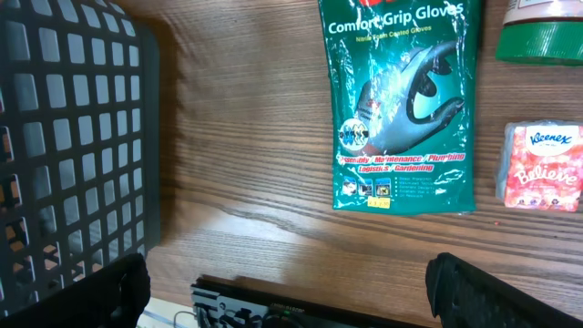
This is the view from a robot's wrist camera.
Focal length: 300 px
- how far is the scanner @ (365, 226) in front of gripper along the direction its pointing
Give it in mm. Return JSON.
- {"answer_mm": null}
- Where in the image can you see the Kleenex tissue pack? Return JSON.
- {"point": [542, 169]}
